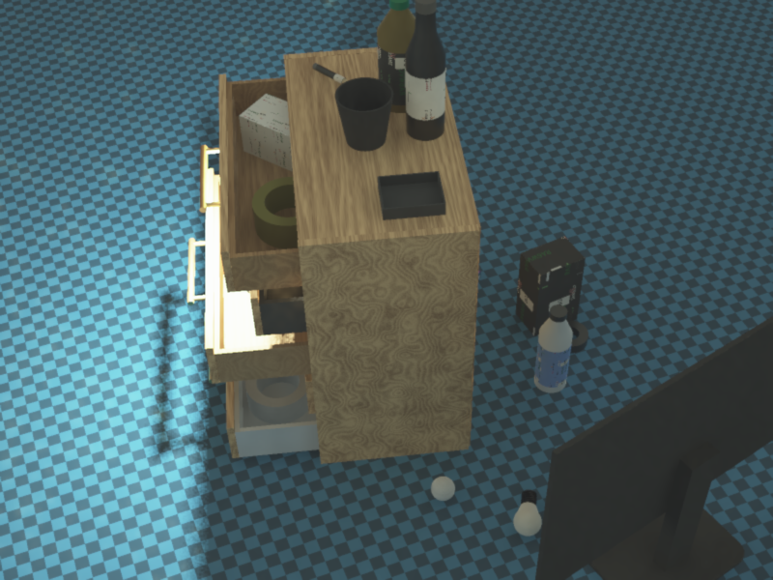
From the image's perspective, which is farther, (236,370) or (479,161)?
(479,161)

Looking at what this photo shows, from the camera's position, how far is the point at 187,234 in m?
2.406

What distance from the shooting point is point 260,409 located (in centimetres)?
201.5

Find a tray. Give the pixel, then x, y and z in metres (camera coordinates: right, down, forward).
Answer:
(411, 195), at (0.036, -0.137, 1.691)

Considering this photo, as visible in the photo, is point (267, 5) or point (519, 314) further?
point (267, 5)

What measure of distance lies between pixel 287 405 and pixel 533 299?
0.494 metres

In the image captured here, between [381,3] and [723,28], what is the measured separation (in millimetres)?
868

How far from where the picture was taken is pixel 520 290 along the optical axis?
2169 mm

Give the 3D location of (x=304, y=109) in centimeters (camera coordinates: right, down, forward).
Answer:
(-13.0, -28.7, 184.8)

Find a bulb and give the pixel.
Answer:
[528, 514]

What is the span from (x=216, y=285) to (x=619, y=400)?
74.5 cm

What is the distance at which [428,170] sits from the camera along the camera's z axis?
1.735 metres

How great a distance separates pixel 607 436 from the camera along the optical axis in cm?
145.5

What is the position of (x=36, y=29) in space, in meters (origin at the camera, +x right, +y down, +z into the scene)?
(-0.895, -0.665, 2.962)

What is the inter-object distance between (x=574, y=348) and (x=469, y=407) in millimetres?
318

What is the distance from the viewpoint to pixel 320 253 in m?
1.639

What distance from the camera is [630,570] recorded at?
5.974ft

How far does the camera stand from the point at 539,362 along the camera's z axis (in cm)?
205.1

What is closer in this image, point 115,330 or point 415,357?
point 415,357
